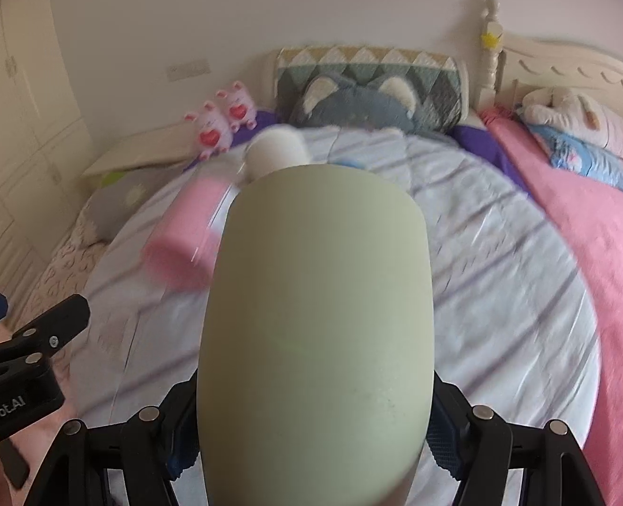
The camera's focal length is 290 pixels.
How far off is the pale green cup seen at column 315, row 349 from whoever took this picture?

6.1 centimetres

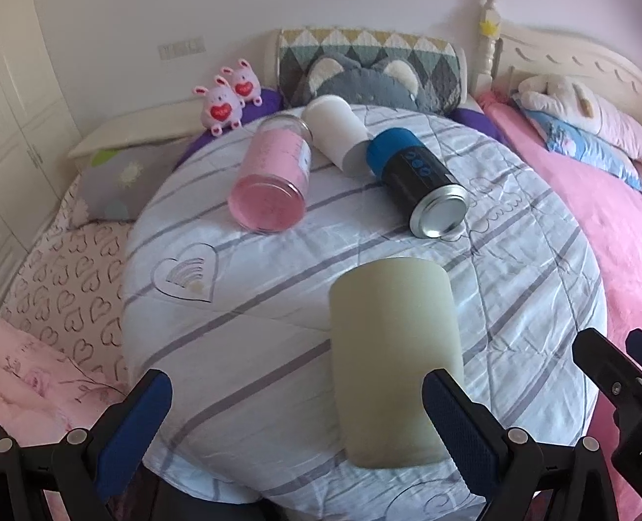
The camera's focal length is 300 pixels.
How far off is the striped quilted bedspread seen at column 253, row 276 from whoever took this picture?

24.3 centimetres

